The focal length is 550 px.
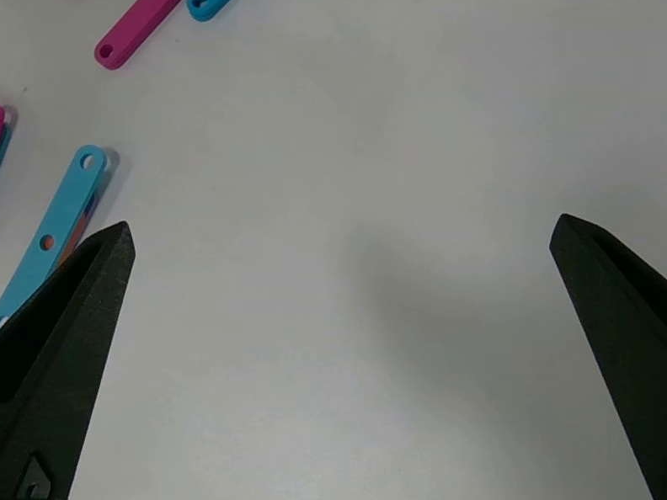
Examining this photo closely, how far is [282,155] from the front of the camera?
28.8 cm

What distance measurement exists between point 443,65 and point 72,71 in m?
0.221

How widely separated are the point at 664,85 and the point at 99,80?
0.983ft

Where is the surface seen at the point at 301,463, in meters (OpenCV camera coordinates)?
(-0.015, 0.098, 0.249)

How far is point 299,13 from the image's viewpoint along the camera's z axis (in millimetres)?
306

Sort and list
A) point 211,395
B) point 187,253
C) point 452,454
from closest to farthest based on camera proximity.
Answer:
1. point 452,454
2. point 211,395
3. point 187,253

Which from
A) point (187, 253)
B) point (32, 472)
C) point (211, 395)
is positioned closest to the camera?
point (32, 472)

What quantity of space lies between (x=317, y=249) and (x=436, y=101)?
0.312 ft

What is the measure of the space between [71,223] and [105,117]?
0.226 feet

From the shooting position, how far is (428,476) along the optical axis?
238 mm

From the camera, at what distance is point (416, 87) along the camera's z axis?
0.282m

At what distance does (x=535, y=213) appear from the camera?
10.10 inches

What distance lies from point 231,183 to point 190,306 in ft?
0.225

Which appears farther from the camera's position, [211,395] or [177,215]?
[177,215]

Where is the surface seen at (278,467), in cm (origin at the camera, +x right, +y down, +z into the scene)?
(-2.6, 10.1, 25.0)

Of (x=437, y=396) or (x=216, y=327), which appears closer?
(x=437, y=396)

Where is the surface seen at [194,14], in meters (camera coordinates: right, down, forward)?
(-0.080, -0.135, 0.312)

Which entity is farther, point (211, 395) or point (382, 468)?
point (211, 395)

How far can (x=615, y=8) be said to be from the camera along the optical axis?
0.893 ft

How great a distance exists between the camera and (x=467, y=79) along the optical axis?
278mm

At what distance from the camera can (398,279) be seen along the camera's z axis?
26.1cm

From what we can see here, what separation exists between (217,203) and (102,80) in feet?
0.376

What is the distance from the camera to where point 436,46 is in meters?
0.285
